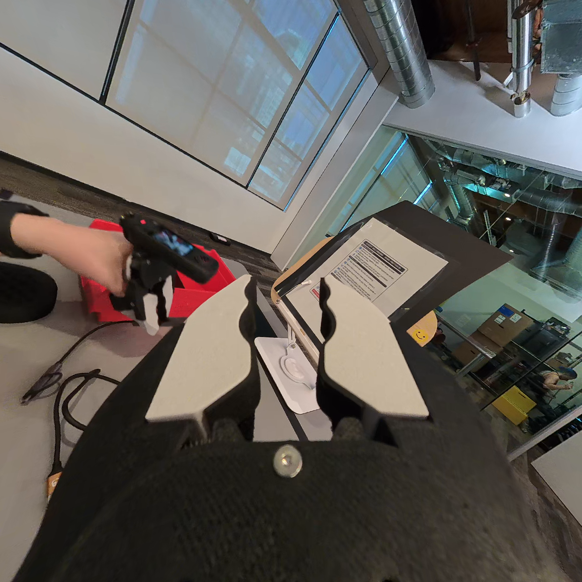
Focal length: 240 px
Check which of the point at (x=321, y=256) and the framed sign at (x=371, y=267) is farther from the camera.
The point at (x=321, y=256) is further away.

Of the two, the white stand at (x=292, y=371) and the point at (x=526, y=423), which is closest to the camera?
Going with the white stand at (x=292, y=371).

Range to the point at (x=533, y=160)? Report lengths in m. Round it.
I'd say 2.1 m.

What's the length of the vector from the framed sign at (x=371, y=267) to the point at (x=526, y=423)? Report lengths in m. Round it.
It comes to 5.9 m.

